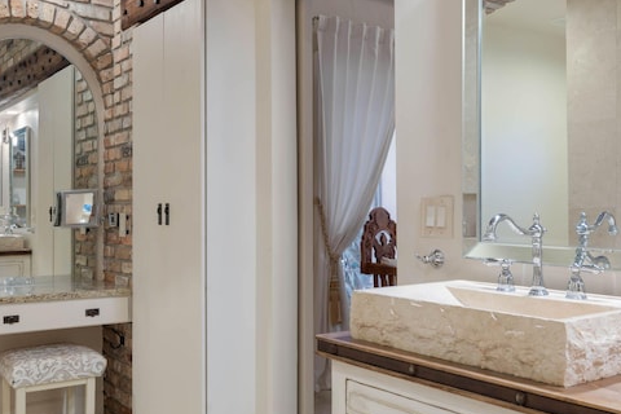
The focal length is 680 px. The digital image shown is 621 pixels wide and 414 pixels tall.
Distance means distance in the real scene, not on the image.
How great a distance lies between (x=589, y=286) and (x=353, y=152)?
2.65m

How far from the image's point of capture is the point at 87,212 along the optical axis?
375 cm

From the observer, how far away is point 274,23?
9.86ft

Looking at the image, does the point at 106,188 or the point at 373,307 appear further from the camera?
the point at 106,188

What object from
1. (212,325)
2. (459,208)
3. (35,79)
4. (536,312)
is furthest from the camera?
(35,79)

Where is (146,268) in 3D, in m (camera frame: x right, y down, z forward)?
(-0.82, 0.31, 3.37)

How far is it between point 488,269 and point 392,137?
2593 mm

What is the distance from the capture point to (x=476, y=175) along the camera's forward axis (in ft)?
6.52

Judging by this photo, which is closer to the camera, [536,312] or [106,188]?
[536,312]

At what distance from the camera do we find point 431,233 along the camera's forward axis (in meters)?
2.12

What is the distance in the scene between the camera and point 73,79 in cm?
381

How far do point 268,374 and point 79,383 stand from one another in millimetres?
1010

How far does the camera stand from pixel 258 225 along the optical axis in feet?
10.0

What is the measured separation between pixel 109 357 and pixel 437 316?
2.77 m

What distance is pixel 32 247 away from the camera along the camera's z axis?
3735 mm

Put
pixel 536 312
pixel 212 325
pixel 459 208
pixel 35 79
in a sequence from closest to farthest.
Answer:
pixel 536 312
pixel 459 208
pixel 212 325
pixel 35 79

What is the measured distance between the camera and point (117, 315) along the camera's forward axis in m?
3.49

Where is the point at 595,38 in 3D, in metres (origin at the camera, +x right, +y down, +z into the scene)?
(0.72, -0.43, 1.74)

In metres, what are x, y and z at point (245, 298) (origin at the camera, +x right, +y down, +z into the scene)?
(-0.29, 0.41, 3.03)

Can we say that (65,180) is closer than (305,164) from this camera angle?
No

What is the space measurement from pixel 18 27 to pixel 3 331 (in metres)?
1.63

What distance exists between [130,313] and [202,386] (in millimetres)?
809

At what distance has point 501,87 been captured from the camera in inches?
77.2
